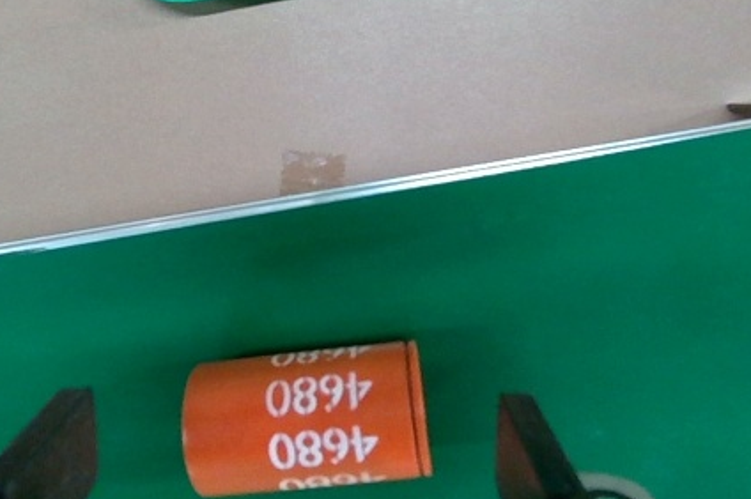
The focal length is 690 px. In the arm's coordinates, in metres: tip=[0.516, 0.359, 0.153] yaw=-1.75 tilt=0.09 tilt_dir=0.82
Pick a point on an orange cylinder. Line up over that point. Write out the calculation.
Orange cylinder: at (307, 418)
Going straight down, the gripper lands at: (335, 305)
Gap right in the image ≈ -0.006 m
Gap up in the image ≈ -0.028 m
Image right, in the arm's axes = (cos(yaw), sin(yaw)) = (cos(-1.75), sin(-1.75)) = (-0.178, -0.984)
Image up, in the arm's axes = (-sin(yaw), cos(yaw)) = (0.984, -0.178)
Move = gap right × image right + gap up × image up = -0.006 × (-0.178, -0.984) + (-0.028) × (0.984, -0.178) = (-0.026, 0.011) m
Goal = tip + move = (0.516, 0.359) + (-0.026, 0.011) = (0.490, 0.370) m
Length of the move = √((-0.026)² + 0.011²) = 0.028 m
Already lined up (within 0.02 m)? 0.028 ≥ 0.02, so no
